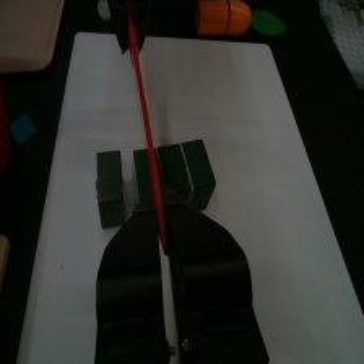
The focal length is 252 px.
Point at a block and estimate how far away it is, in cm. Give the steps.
Location: (117, 184)
Edges: (98, 190), (122, 189)
Apparent span = √((122 - 98)² + (190 - 189)²) = 24 px
True span ≈ 1.9 cm
Distance from the camera = focal length × true span / apparent span = 252 × 1.9 / 24 = 19.9 cm
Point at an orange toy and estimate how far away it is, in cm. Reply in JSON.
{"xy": [223, 15], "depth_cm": 34.6}
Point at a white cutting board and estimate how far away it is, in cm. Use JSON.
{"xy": [223, 111], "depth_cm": 29.7}
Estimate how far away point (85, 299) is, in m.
0.20
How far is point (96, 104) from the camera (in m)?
0.28
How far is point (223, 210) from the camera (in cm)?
24.2
